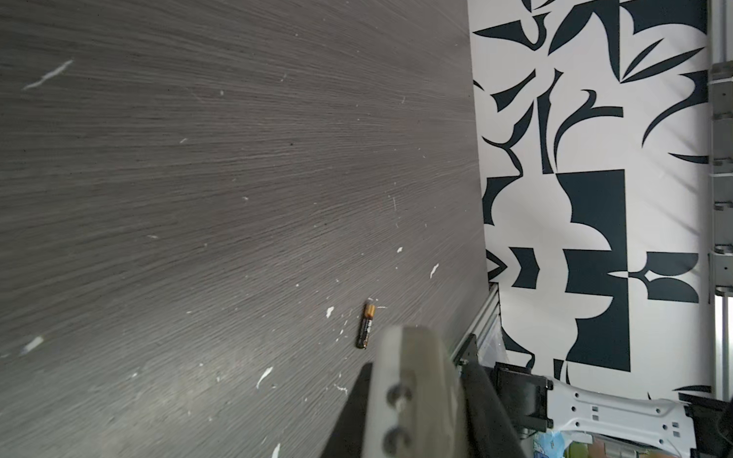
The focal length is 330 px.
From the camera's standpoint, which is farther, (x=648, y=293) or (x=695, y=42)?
(x=648, y=293)

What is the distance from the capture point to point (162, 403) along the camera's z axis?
225mm

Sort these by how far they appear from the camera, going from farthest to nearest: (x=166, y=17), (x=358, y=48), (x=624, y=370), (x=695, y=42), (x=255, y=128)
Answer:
(x=624, y=370) > (x=695, y=42) > (x=358, y=48) > (x=255, y=128) > (x=166, y=17)

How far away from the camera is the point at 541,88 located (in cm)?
65.7

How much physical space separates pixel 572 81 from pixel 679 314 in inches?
19.78

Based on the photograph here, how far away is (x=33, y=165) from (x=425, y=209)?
0.407 metres

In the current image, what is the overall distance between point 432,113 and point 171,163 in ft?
1.303

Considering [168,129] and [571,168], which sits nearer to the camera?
[168,129]

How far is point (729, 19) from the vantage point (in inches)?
17.36

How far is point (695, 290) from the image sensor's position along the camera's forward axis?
576 millimetres

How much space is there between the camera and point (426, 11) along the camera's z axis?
1.628 feet

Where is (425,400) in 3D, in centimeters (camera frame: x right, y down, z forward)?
(1.3, 3.2, 6.8)

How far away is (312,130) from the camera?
310mm

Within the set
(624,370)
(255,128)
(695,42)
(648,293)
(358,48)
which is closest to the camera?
(255,128)

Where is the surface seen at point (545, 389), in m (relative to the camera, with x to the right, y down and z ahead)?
(0.269, 0.223, 0.481)

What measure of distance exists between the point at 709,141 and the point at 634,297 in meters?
0.324

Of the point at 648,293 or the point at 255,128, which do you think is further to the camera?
the point at 648,293

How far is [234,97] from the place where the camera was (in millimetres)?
249

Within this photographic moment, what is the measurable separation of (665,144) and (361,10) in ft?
2.041

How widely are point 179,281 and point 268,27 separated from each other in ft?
0.615

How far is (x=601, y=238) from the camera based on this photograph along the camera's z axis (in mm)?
655

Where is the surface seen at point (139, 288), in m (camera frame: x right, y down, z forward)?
(-0.124, 0.029, 0.212)

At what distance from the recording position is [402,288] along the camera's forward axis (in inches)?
17.54
